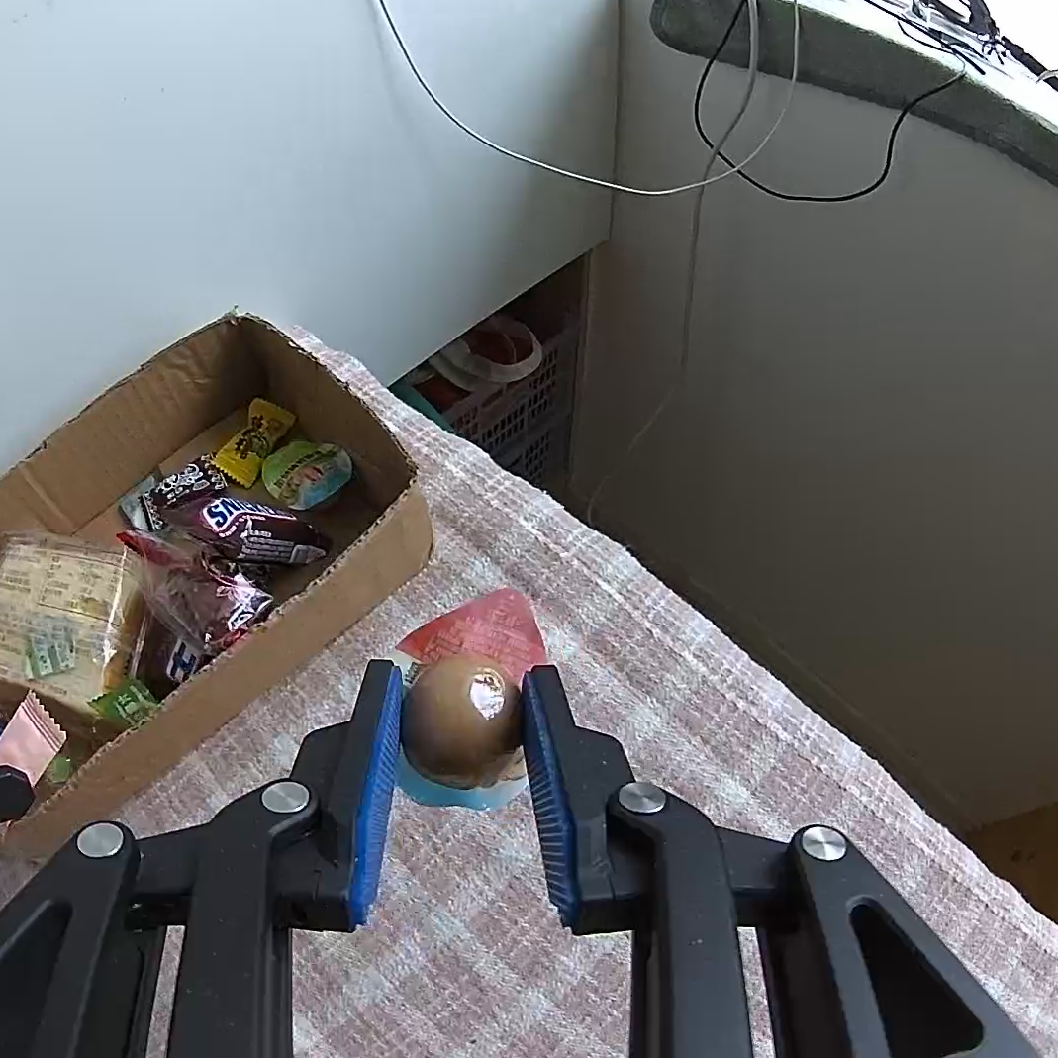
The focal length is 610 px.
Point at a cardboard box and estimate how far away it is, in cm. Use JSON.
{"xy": [172, 409], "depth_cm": 31.1}
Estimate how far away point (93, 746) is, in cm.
23.0
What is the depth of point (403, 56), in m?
0.312
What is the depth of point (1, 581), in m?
0.244
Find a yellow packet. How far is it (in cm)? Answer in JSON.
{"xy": [265, 427], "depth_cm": 31.3}
